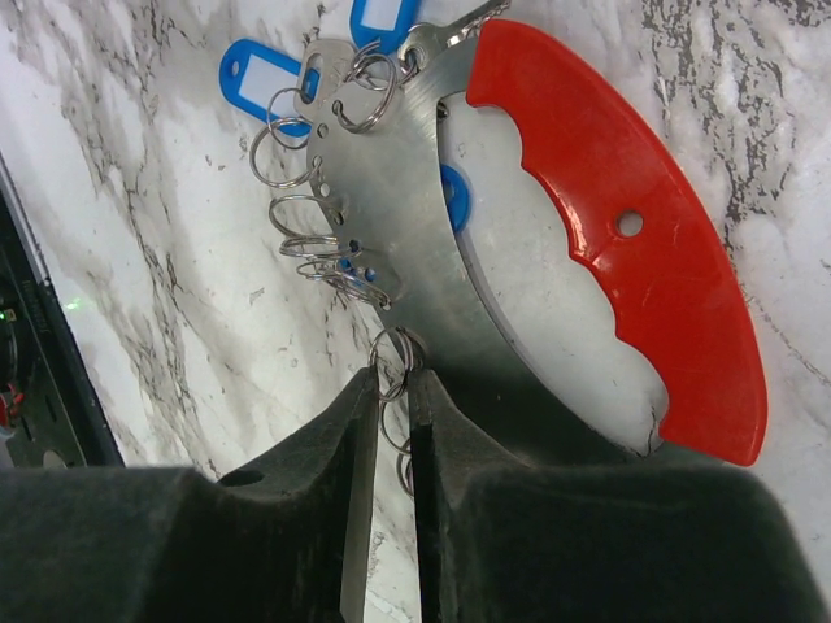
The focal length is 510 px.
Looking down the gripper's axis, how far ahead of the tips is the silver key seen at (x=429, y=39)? 2.4 inches
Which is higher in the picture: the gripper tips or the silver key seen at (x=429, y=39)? the silver key seen at (x=429, y=39)
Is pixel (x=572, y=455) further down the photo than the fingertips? yes
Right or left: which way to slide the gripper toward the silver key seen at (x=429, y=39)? right
